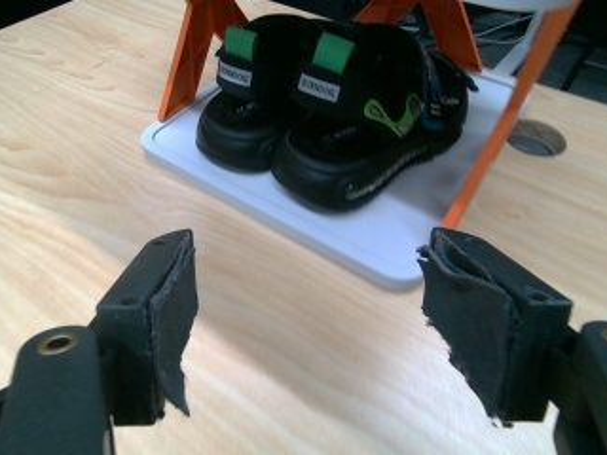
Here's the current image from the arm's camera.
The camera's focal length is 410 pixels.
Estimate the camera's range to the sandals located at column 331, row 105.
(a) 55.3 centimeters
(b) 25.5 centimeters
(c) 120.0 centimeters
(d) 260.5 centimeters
(b)
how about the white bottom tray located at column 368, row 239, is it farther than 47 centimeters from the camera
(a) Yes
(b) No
(b)
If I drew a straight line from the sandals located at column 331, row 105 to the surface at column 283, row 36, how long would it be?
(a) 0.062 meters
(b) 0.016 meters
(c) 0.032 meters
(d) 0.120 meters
(a)
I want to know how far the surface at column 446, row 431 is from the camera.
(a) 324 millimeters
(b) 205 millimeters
(b)
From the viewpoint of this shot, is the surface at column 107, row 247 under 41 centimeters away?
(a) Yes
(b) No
(a)
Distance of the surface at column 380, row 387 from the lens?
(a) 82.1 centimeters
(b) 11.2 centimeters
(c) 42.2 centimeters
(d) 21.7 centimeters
(d)
